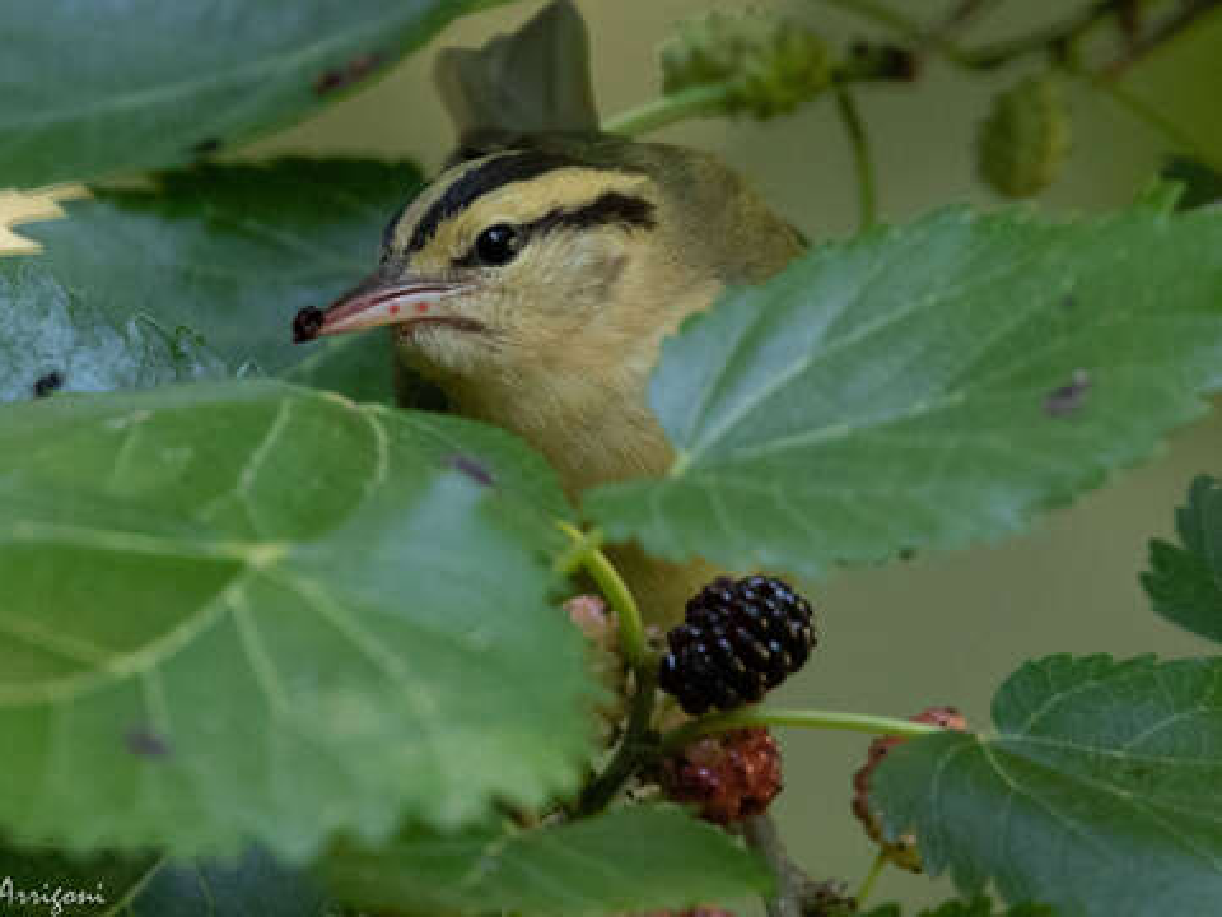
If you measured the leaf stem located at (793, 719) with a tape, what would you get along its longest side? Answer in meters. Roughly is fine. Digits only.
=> 0.02
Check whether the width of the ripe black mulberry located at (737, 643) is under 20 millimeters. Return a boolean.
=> True
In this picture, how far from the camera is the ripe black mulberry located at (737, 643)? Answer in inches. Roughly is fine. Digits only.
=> 8
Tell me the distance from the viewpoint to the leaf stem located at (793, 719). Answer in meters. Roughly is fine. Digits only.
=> 0.20
